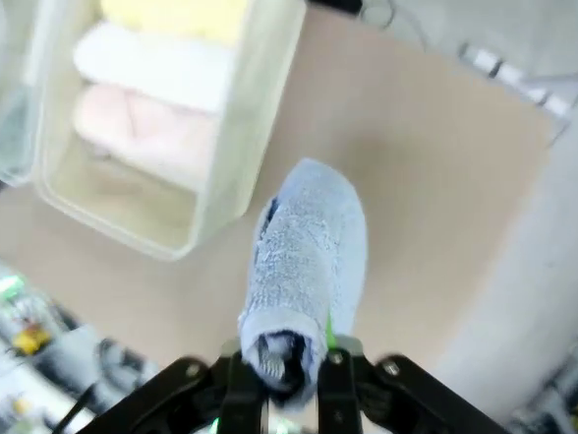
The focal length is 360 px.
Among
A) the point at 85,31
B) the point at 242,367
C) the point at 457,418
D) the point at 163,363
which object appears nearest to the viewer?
the point at 457,418

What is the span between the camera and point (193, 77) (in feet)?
1.029

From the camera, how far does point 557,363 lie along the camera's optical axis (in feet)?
4.494

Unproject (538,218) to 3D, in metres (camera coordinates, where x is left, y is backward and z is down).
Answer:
(-1.005, -1.197, 0.005)

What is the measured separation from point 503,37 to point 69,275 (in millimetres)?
1483

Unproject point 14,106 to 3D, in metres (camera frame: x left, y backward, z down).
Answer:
(0.455, -0.447, -0.185)

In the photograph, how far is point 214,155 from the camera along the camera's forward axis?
0.274 m

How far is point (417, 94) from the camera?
358mm

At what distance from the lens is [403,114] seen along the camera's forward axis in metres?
0.368

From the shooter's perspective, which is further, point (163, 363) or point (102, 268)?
point (163, 363)

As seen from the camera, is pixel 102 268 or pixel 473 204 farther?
pixel 102 268

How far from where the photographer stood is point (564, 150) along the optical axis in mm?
1092

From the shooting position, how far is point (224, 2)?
294 mm

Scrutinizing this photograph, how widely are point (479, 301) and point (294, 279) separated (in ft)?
4.968

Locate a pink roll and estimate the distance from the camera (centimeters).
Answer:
[137, 125], 34.1 centimeters

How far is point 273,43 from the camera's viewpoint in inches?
11.78

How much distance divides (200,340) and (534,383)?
183.5cm

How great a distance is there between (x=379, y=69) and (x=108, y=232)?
33.2 centimetres
